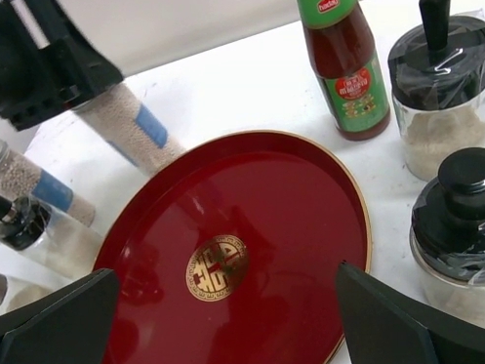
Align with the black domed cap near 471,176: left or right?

right

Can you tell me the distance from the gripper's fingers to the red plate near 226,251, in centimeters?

about 22.9 centimeters

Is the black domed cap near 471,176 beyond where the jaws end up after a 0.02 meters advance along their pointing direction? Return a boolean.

true

